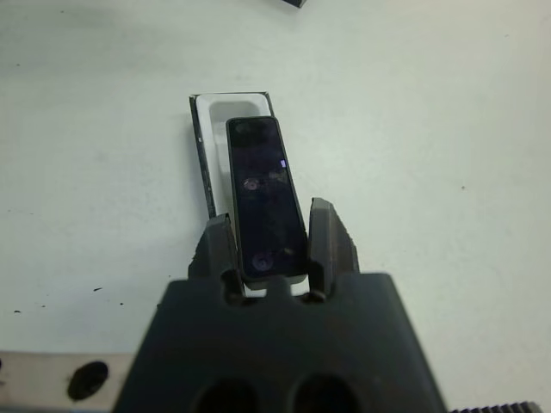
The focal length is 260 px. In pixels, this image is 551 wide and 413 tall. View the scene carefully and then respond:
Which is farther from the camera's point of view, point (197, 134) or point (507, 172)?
point (507, 172)

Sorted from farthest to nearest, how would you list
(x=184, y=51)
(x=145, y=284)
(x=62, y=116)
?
(x=184, y=51)
(x=62, y=116)
(x=145, y=284)

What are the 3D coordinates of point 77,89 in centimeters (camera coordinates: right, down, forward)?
(-13.7, -8.7, 16.6)

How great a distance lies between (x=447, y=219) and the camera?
18.5cm

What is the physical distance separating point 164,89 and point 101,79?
42 millimetres

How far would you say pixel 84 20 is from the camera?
0.186 metres

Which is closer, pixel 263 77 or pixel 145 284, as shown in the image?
pixel 145 284

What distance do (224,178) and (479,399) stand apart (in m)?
0.197

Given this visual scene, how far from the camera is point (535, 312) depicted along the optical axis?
17.3 cm

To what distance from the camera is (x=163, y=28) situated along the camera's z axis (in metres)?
0.196

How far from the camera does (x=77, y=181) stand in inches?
5.77

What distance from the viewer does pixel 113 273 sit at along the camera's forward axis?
0.135 metres

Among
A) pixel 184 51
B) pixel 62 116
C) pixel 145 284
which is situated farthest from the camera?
pixel 184 51

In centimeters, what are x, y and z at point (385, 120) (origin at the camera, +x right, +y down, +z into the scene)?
(8.1, -8.1, 20.6)

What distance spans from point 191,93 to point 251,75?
0.160 feet

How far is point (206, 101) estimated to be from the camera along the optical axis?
6.14 inches

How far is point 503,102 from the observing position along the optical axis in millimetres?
243

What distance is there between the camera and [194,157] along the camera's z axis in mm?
165

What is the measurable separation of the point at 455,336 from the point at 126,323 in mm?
189

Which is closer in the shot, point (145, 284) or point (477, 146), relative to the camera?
point (145, 284)

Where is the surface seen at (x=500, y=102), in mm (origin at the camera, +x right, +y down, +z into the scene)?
(209, -114, 242)

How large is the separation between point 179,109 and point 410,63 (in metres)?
0.211

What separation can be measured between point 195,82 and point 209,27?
6.0cm
